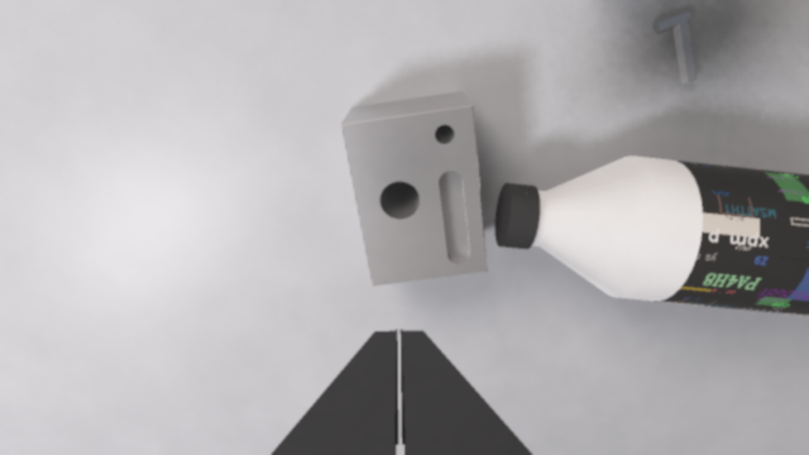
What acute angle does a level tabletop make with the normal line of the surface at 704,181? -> about 26°
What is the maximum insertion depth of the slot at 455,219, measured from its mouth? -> about 6 millimeters
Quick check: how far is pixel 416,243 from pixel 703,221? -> about 119 millimeters
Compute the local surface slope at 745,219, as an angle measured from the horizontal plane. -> about 34°
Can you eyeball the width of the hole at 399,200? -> about 18 millimeters
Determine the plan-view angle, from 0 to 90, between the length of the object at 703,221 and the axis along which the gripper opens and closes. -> about 6°
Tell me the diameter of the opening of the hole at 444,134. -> about 8 millimeters
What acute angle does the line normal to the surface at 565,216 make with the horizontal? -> about 51°
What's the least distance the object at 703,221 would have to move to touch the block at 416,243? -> about 6 millimeters
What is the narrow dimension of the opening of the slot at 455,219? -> about 10 millimeters
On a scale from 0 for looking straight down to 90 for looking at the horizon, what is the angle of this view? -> about 23°
